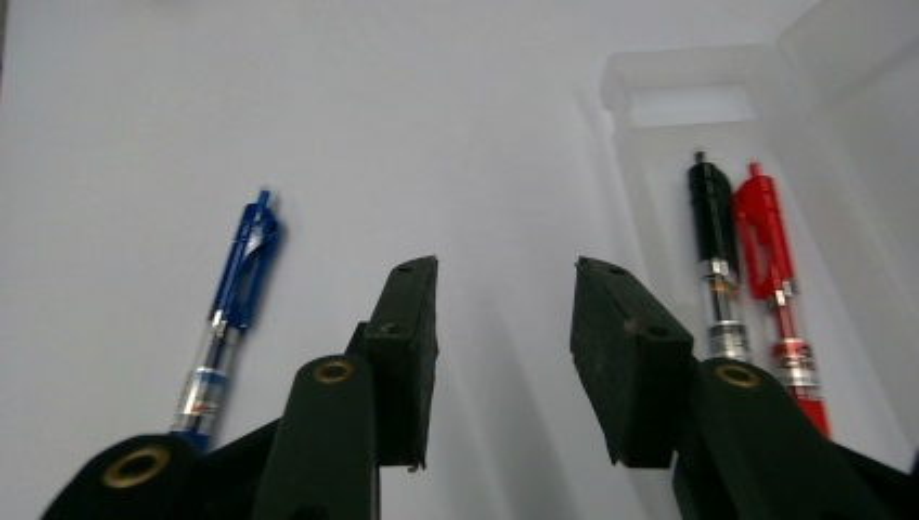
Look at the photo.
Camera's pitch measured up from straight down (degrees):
26
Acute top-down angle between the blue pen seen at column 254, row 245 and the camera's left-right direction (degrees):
85
